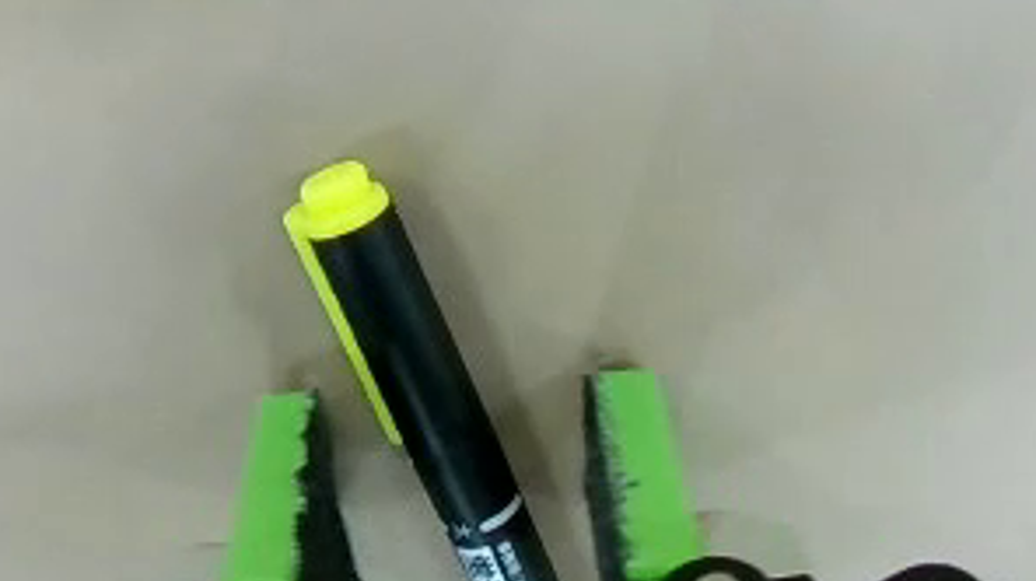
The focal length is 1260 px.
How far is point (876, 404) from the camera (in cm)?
15.7
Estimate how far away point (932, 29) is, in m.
0.142
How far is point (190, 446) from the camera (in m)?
0.165
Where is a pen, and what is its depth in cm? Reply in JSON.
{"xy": [348, 232], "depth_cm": 14.3}
